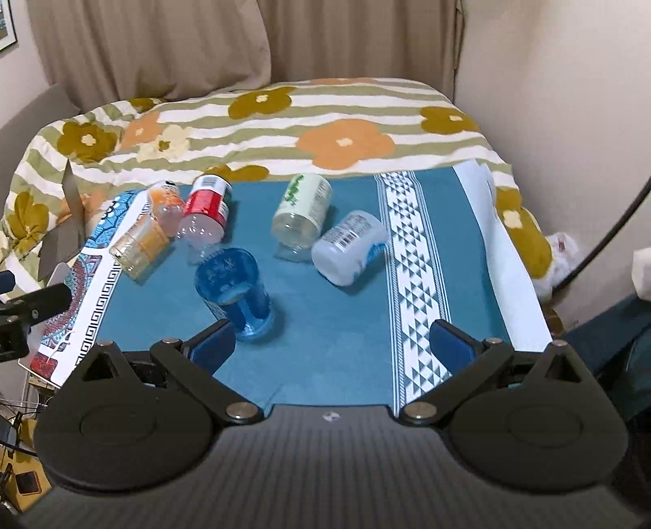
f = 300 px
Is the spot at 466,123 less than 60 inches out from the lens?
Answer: Yes.
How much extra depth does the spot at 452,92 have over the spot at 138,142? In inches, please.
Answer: 9.1 inches.
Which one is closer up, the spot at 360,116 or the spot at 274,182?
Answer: The spot at 274,182.
